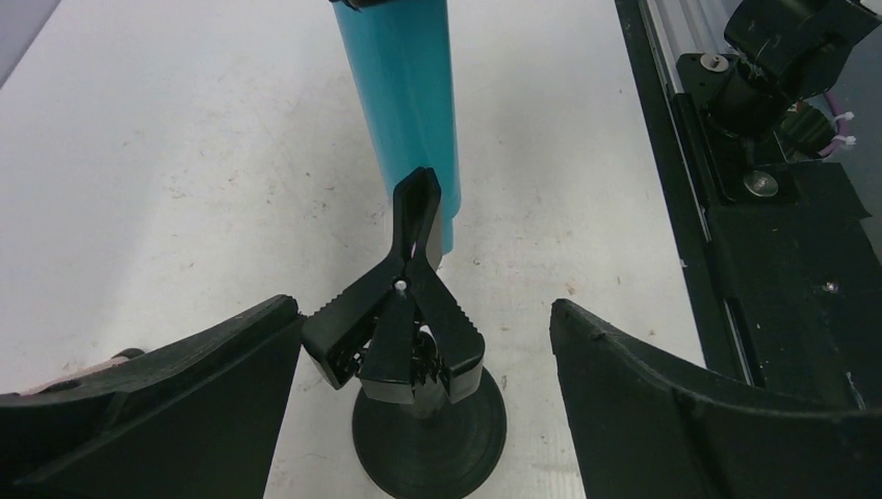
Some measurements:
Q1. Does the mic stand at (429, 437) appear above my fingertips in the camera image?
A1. No.

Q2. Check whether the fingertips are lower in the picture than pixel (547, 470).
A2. No.

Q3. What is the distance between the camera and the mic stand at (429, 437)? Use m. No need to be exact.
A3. I'd say 0.32 m.

